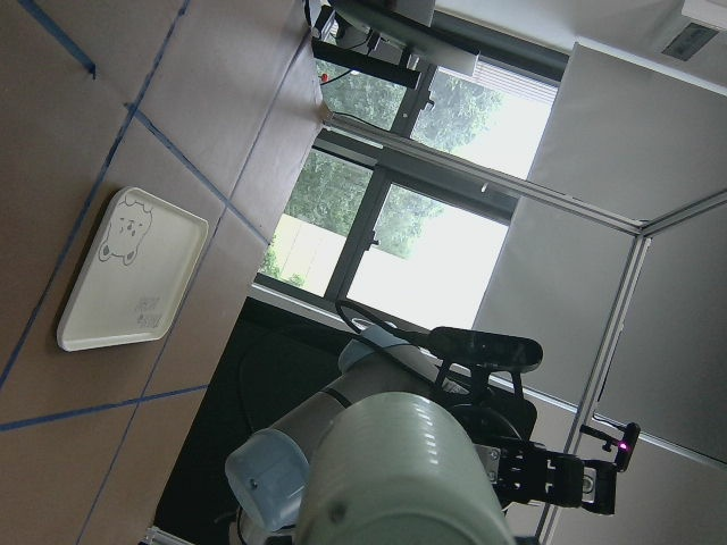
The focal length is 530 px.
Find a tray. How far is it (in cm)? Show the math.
Location: (148, 244)
Opposite edges: (106, 345), (165, 202)
Size in pixels = √((165 - 106)² + (345 - 202)²) = 155 px
True size ≈ 22.4 cm
Depth = focal length · true size / size in pixels = 530 · 22.4 / 155 = 76.6 cm
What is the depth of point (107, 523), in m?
1.034
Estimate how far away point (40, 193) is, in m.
0.525
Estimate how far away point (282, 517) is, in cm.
40.9
